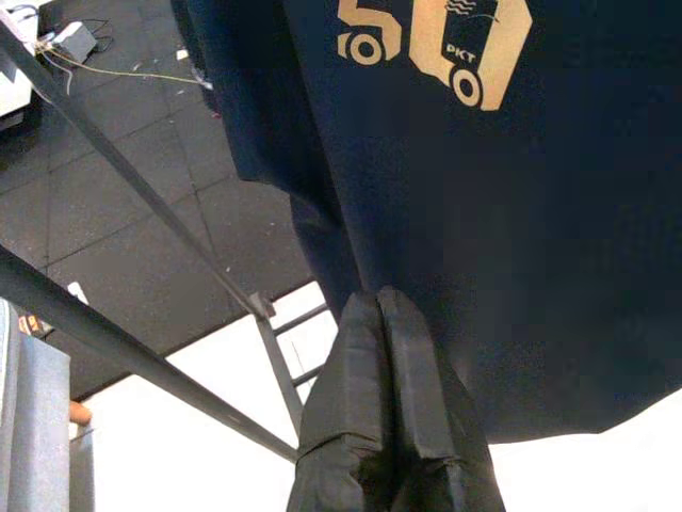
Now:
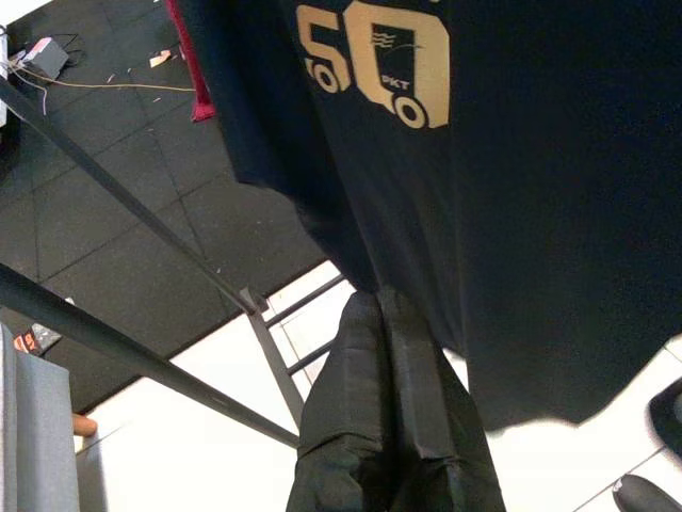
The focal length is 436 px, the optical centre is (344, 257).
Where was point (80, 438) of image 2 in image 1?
[75, 426]
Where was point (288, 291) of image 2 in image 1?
[296, 298]
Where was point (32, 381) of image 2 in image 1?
[33, 365]
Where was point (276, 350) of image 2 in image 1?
[282, 359]
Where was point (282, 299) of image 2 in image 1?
[291, 306]
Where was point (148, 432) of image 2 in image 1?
[143, 426]
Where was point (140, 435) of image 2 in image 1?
[134, 429]
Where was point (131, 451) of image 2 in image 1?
[124, 444]
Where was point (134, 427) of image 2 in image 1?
[129, 420]
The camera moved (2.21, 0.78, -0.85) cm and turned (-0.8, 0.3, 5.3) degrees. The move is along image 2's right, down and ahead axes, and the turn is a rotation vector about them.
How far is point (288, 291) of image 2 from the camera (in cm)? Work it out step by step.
In image 1: (296, 298)
Lens distortion: small
With the camera's turn undone = (296, 298) rotated by (0.8, -0.3, -5.3) degrees = (297, 296)
Disparity in x = 297 - 288 = 9 px, too small to triangulate
Depth: about 97.9 cm
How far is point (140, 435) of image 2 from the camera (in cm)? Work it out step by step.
In image 1: (134, 429)
Lens distortion: small
With the camera's turn undone = (134, 429) rotated by (0.8, -0.3, -5.3) degrees = (149, 441)
Disparity in x = 149 - 140 = 9 px, too small to triangulate
Depth: about 88.9 cm
